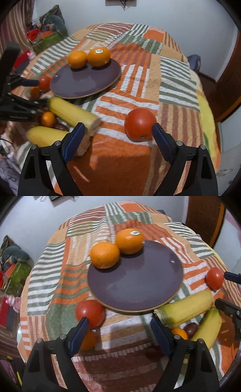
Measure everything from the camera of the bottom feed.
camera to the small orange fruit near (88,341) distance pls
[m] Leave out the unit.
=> 0.110
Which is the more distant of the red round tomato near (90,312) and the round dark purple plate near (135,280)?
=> round dark purple plate
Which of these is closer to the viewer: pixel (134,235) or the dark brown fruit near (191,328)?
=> dark brown fruit near (191,328)
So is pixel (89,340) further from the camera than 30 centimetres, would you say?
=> No
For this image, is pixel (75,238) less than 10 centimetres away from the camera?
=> No
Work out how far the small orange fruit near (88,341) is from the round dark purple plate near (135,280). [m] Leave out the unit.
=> 0.128
